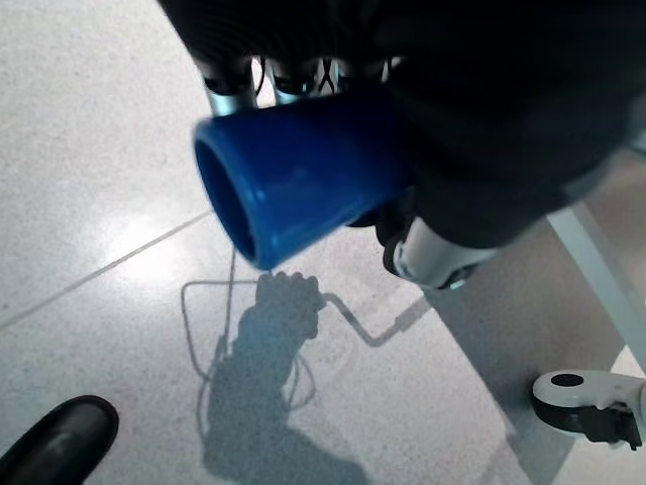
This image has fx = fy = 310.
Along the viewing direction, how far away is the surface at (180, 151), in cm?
~39.1 cm
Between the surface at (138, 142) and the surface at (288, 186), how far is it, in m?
~0.384 m
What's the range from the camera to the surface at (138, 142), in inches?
~14.8 in
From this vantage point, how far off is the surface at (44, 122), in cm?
~34.4 cm
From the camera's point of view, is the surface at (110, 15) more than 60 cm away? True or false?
false
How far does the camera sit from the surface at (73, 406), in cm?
~29.1 cm
